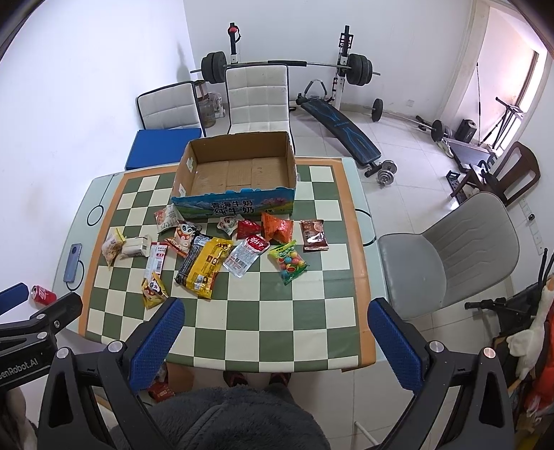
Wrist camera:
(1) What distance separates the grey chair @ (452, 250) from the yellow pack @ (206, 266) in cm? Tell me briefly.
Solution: Somewhere around 99.8 centimeters.
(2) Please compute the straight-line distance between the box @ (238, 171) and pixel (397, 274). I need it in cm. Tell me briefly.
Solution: Around 73.0 centimeters.
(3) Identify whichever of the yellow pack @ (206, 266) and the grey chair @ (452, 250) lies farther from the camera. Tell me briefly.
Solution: The grey chair, it's more distant.
